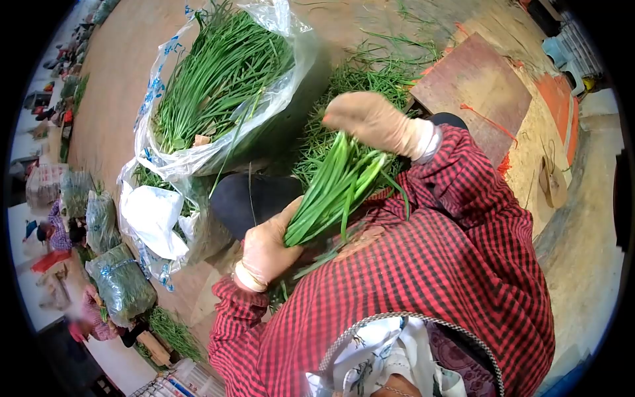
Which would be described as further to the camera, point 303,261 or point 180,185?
point 180,185

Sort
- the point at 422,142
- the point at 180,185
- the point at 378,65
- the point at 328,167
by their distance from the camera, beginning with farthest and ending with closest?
the point at 378,65, the point at 180,185, the point at 328,167, the point at 422,142

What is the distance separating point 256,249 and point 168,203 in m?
0.397

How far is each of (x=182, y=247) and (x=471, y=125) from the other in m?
0.866

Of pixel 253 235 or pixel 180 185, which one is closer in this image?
pixel 253 235

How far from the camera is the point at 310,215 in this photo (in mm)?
294

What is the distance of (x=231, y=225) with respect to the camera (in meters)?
0.396

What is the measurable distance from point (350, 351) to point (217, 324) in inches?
10.14

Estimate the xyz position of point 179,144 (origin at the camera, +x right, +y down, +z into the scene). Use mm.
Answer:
(-349, -141, 402)

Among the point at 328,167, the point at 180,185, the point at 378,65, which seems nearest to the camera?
the point at 328,167

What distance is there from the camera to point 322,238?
0.401 meters

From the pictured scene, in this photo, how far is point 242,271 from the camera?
28.5 centimetres

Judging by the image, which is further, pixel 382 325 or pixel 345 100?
pixel 345 100

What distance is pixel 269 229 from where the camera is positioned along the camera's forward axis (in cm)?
29.3

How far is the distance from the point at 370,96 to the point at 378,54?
2.253 feet

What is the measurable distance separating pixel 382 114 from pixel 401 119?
0.026m

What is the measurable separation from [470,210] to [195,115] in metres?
0.581

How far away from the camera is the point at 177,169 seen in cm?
39.1

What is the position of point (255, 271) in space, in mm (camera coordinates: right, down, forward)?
(-95, 105, 278)

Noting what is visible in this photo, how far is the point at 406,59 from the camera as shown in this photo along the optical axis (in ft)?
2.151

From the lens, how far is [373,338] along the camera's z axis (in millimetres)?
166

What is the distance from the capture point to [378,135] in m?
0.238

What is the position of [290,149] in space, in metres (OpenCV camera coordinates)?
(-0.101, -0.175, 0.664)
